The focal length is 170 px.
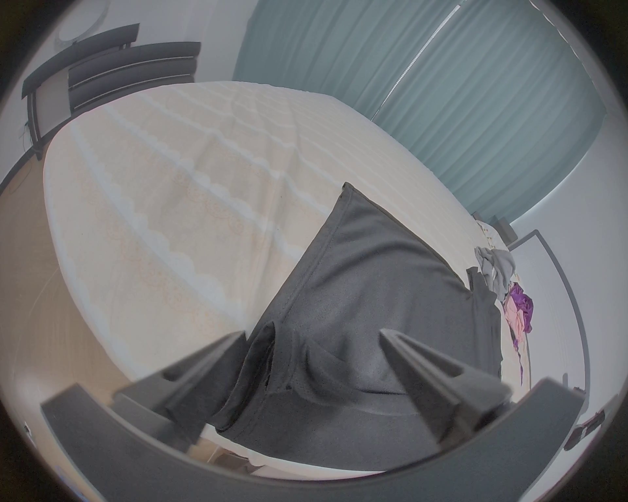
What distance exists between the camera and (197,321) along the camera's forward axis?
0.10 m

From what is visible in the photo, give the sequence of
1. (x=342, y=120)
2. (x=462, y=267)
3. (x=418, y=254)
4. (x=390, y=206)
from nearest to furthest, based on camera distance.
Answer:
(x=418, y=254) < (x=390, y=206) < (x=462, y=267) < (x=342, y=120)

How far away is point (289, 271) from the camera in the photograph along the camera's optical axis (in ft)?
0.48

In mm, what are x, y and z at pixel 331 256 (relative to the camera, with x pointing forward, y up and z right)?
(169, -5, 19)

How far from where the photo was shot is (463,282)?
0.994ft

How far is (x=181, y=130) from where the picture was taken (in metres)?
0.17

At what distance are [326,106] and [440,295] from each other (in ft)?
2.64

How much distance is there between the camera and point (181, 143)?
16.0cm

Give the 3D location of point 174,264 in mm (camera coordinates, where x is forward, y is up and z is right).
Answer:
(105, -10, -104)

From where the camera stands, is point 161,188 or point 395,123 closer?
point 161,188

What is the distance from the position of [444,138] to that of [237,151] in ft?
5.40

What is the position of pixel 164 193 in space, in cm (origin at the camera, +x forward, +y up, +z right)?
(12.3, 5.4, -14.0)

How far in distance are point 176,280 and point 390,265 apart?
0.717ft

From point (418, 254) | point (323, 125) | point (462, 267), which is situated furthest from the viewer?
point (323, 125)

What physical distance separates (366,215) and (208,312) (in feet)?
0.70

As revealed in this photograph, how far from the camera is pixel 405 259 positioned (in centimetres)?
22.2

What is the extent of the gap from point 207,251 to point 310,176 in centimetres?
17.3

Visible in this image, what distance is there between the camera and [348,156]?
1.094 ft

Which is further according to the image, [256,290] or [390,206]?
[390,206]

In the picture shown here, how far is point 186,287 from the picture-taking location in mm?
103

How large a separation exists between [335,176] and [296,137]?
109mm

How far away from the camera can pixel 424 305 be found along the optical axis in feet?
0.64
